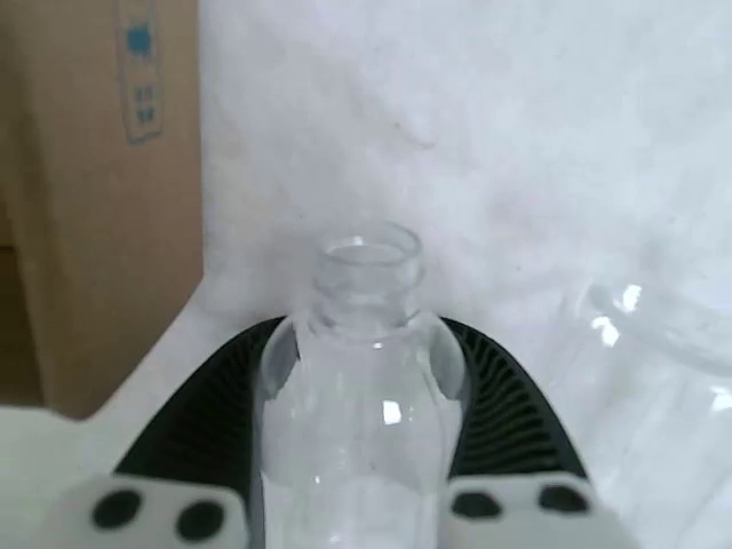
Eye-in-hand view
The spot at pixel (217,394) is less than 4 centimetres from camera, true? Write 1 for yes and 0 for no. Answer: 0
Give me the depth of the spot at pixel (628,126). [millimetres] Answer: Approximately 109 millimetres.
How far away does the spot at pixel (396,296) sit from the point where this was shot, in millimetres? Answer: Roughly 123 millimetres from the viewpoint.
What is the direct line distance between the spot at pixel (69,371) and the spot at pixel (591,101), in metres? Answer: About 0.106 metres, straight-line.
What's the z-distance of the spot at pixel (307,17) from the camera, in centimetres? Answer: The camera is 10.3 centimetres from the spot at pixel (307,17).
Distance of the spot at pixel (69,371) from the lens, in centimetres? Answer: I'd estimate 6.9 centimetres.
